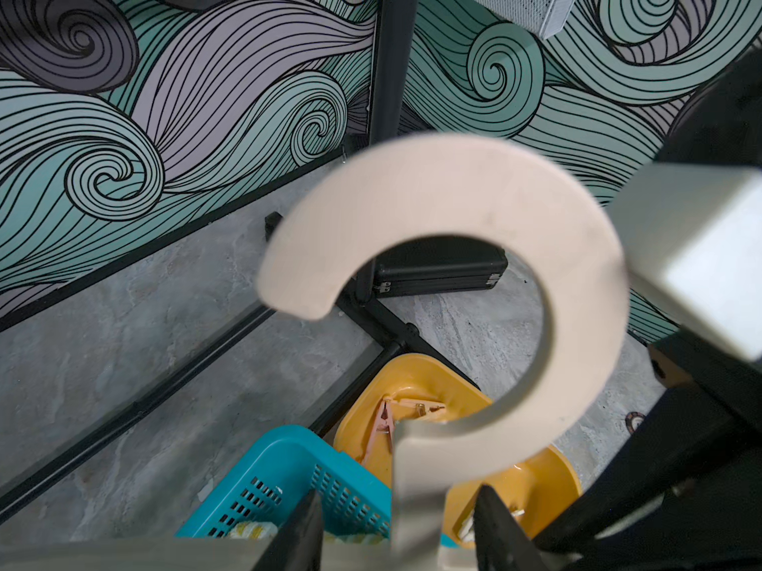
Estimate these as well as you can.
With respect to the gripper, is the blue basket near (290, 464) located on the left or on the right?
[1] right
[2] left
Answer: 2
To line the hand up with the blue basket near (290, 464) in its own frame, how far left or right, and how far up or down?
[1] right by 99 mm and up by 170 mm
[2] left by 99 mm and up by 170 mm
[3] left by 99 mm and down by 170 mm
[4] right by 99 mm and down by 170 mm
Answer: 3
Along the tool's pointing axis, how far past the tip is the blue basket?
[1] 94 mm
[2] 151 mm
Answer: 2
